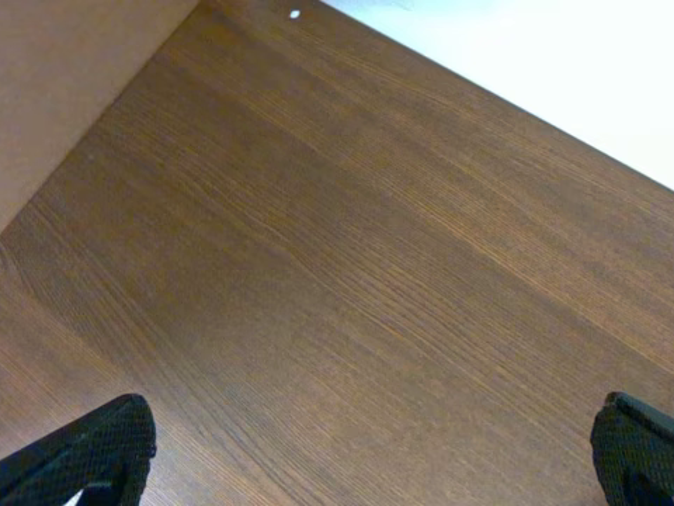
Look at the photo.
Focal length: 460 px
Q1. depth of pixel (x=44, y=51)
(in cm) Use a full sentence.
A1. Along the camera's viewing axis, pixel (x=44, y=51) is 44.5 cm out.

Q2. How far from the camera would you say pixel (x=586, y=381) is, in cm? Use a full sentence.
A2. The depth of pixel (x=586, y=381) is 37.0 cm.

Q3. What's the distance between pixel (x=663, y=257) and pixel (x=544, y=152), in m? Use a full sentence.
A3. The distance separating pixel (x=663, y=257) and pixel (x=544, y=152) is roughly 0.145 m.

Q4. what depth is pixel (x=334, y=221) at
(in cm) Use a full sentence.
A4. From the viewpoint of this photo, pixel (x=334, y=221) is 44.7 cm away.

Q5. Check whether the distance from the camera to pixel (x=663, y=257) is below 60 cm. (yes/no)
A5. yes

